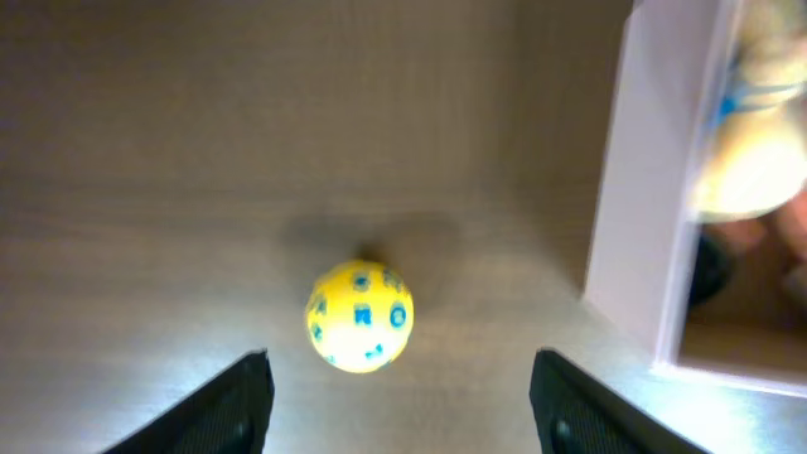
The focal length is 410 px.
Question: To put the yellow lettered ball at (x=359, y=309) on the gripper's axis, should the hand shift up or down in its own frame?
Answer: It's down in the gripper's frame.

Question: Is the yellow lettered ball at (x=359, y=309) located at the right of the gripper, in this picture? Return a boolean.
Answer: False

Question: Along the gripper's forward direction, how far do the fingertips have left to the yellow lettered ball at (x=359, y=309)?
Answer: 11.6cm from the fingertips.

